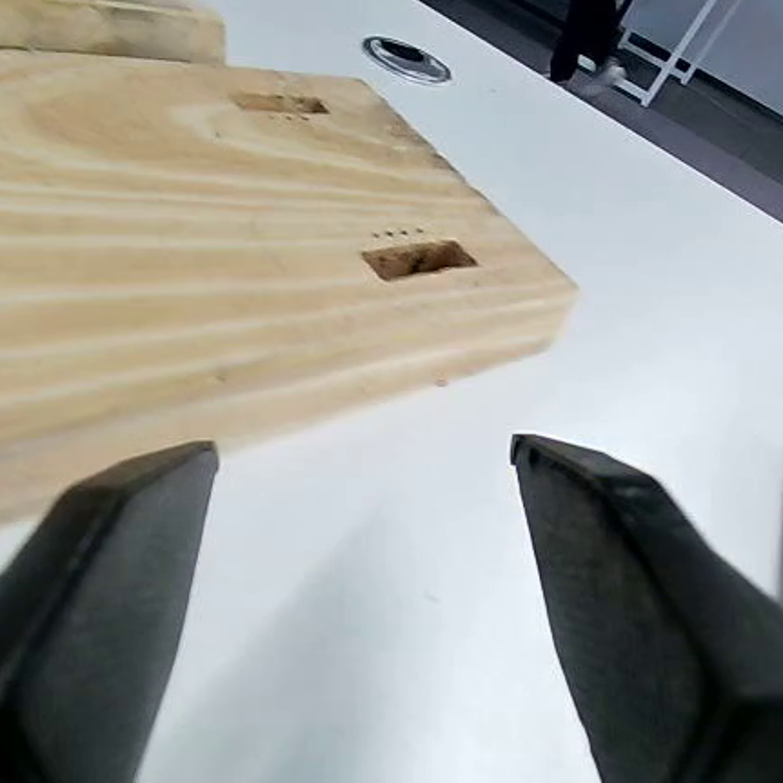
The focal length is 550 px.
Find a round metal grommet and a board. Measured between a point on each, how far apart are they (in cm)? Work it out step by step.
Round metal grommet: at (400, 57), depth ≈ 31.4 cm
Board: at (106, 260), depth ≈ 12.5 cm
Offset across the image ≈ 17.7 cm
Depth offset = 31.4 - 12.5 = 18.9 cm
Straight-line distance = √(offset across the image² + depth offset²) = √(17.7² + 18.9²) = 25.9 cm
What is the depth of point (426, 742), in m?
0.100
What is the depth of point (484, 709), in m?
0.106
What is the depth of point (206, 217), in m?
0.145
